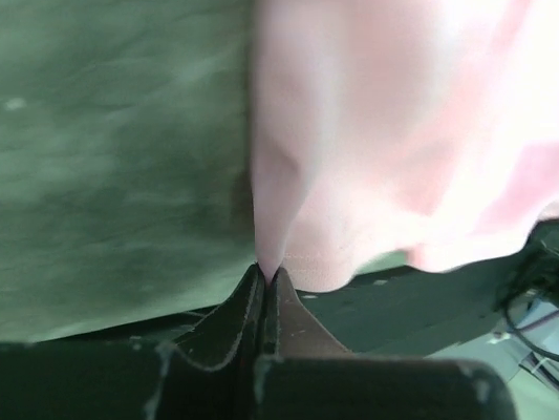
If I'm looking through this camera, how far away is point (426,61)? It's 0.142 m away.
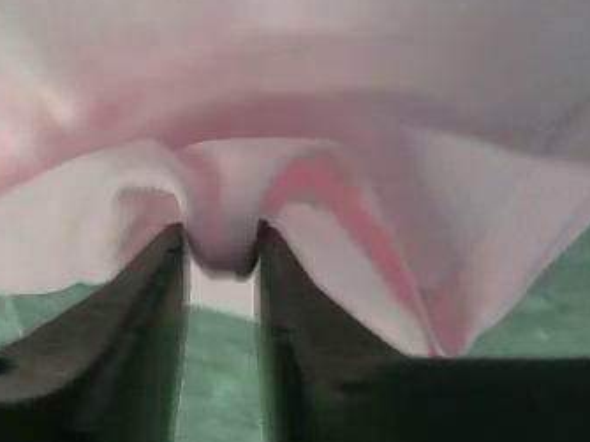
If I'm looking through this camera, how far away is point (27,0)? It's 0.172 m away.
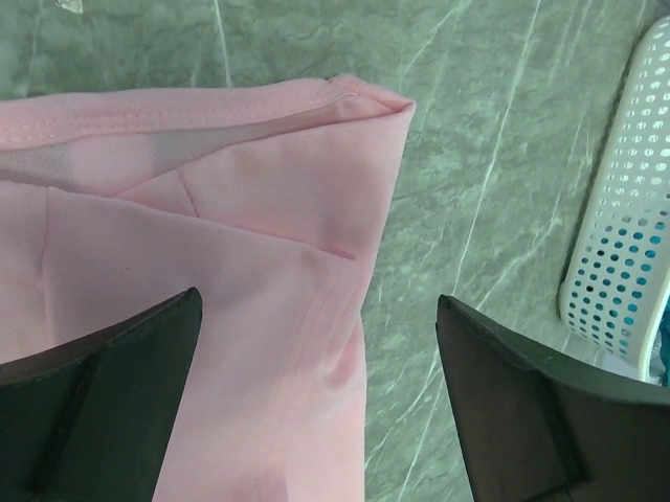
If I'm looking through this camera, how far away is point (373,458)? It's 0.280 m away.
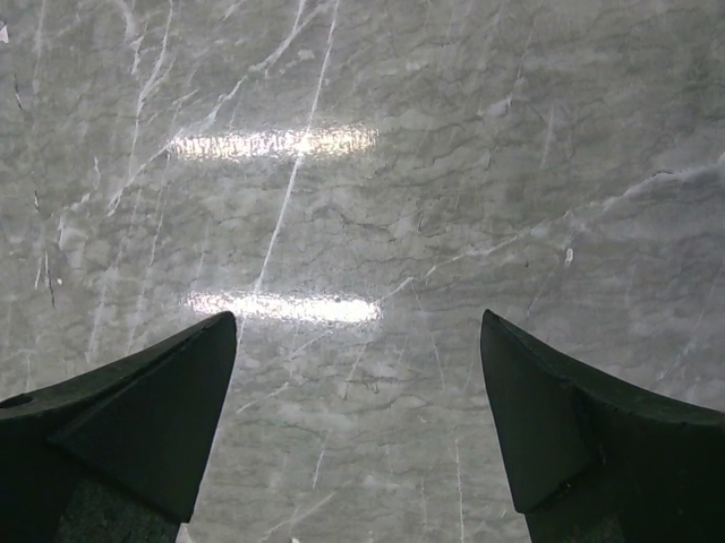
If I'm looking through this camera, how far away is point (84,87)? It's 0.271 m away.
